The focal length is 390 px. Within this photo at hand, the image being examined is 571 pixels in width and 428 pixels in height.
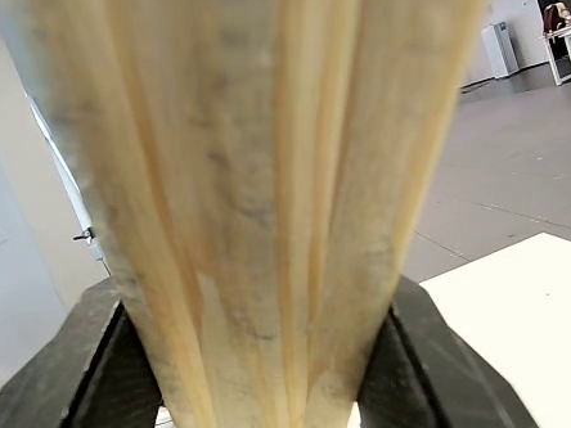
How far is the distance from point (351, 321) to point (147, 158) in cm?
4.1

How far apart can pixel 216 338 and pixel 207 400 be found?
19mm

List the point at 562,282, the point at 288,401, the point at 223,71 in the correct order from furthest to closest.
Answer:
the point at 562,282, the point at 288,401, the point at 223,71

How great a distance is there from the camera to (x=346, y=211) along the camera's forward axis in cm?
5.5

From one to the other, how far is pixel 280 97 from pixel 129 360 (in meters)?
0.050

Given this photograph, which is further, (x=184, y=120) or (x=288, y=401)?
(x=288, y=401)

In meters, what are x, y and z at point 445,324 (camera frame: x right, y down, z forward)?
(0.026, 0.018, 0.064)

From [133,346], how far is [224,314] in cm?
2.0

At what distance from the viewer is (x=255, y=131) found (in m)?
0.048

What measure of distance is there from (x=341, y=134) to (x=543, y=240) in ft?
2.510

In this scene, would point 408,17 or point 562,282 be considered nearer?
point 408,17

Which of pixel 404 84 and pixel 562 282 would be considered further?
pixel 562 282

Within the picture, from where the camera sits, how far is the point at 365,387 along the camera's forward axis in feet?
0.242

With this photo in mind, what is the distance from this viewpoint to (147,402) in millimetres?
70

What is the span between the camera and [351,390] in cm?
7.5

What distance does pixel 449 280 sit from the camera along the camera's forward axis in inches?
27.17

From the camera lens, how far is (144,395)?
0.069m

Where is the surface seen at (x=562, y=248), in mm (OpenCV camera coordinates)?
(433, 56, 640)

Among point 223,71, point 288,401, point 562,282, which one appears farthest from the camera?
point 562,282

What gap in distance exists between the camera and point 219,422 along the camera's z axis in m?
0.077

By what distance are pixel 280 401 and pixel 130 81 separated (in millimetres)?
61

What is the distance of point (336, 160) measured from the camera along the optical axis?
52 millimetres

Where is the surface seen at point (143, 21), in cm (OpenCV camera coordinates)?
(-1.5, -2.0, 4.2)
